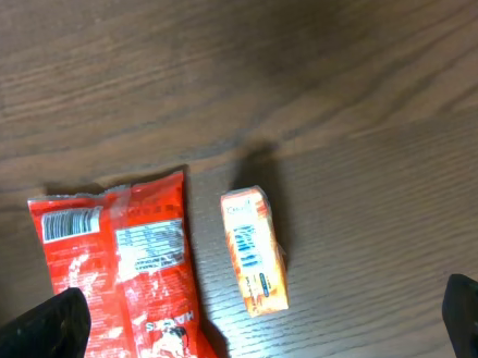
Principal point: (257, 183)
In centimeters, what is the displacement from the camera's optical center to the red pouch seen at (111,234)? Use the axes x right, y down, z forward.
-9.6, 3.4, 23.2

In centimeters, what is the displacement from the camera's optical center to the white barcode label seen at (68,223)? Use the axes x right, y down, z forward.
-12.6, 2.7, 23.5

